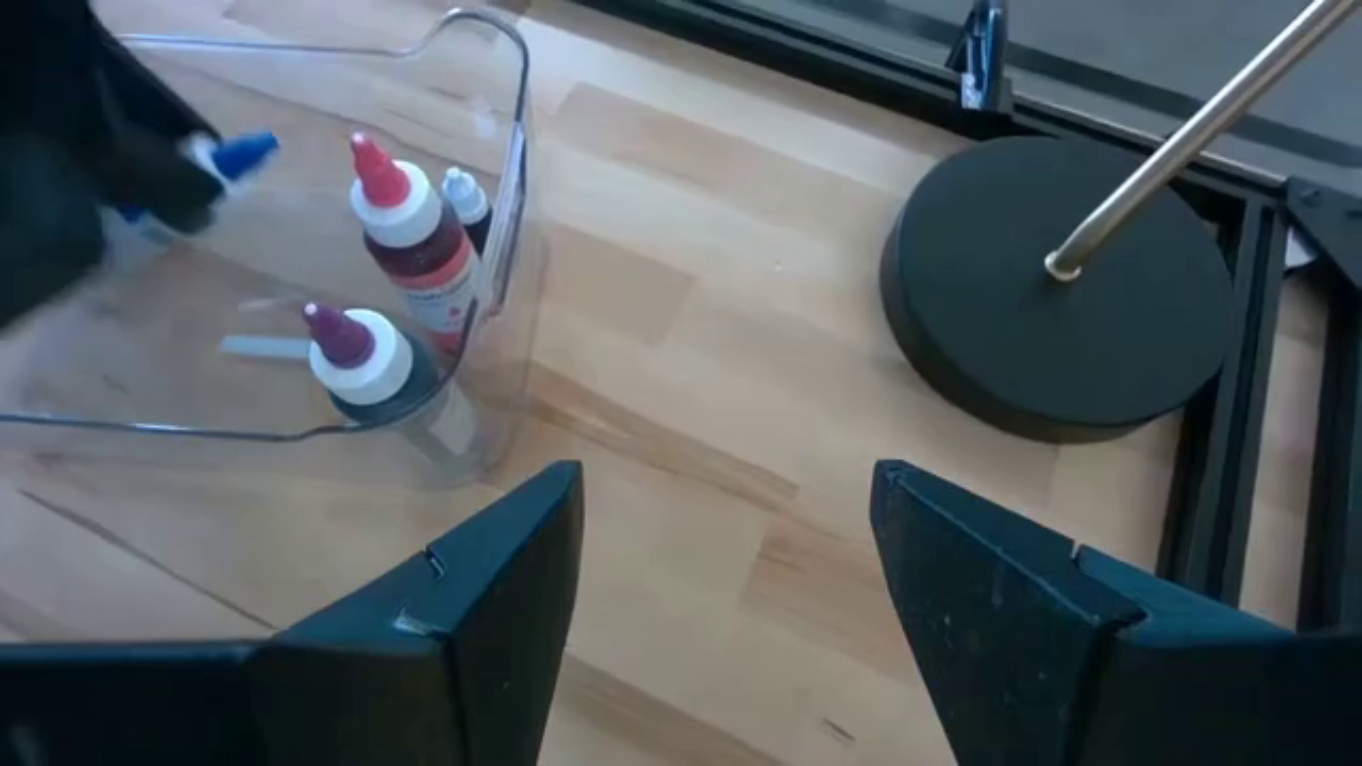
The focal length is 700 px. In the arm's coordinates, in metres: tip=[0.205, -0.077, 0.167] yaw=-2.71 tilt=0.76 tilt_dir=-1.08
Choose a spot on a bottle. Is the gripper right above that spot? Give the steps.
Bottle: at (418, 243)
Spot straight below the gripper: (729, 607)
Gap right in the image ≈ -0.090 m
Gap up in the image ≈ 0.091 m
Image right, in the arm's axes = (cos(yaw), sin(yaw)) = (cos(-2.71), sin(-2.71)) = (-0.908, -0.418)
Image up, in the arm's axes = (-sin(yaw), cos(yaw)) = (0.418, -0.908)
Move = gap right × image right + gap up × image up = -0.090 × (-0.908, -0.418) + 0.091 × (0.418, -0.908) = (0.120, -0.045) m
New position = tip + move = (0.205, -0.077) + (0.120, -0.045) = (0.325, -0.122) m
Distance to move = √(0.120² + (-0.045)²) = 0.128 m
Lined up (within 0.02 m)? 0.128 ≥ 0.02, so no
